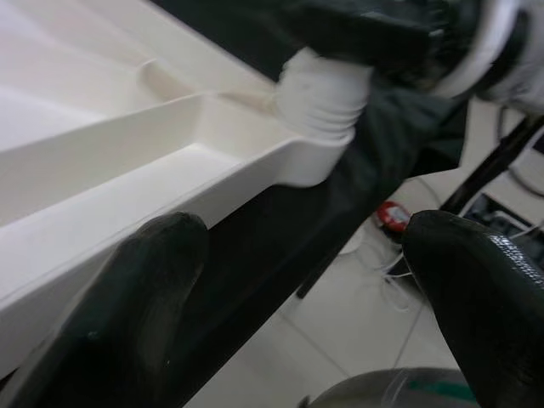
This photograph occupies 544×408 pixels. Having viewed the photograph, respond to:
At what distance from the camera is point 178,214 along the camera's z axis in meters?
0.10

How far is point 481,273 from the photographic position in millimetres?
70

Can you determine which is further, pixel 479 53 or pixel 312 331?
pixel 312 331

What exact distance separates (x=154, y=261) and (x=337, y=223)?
0.20 m

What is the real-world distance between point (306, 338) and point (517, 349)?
2.923 feet

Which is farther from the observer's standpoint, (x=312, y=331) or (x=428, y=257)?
(x=312, y=331)

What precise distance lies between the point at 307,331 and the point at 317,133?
776 millimetres

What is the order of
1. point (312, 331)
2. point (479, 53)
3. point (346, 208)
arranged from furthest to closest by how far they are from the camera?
point (312, 331) → point (346, 208) → point (479, 53)

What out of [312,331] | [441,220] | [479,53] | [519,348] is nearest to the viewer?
[519,348]

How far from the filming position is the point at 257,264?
7.88 inches

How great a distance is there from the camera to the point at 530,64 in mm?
186

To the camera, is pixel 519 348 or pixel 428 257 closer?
pixel 519 348

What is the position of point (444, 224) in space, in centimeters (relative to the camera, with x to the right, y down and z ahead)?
(4.2, 0.5, 8.5)

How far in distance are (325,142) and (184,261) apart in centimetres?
16.6

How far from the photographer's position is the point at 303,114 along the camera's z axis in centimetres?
22.2

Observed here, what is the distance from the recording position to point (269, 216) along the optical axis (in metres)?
0.23

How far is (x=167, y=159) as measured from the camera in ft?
0.71

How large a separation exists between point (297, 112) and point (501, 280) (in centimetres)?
17.5

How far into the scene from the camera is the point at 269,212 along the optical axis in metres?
0.23

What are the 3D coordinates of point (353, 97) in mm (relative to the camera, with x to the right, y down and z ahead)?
(48, -65, 214)

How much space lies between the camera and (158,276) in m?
0.07

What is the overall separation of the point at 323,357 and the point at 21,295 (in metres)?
0.89

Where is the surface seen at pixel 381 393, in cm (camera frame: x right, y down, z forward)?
(8.5, 15.4, 27.6)
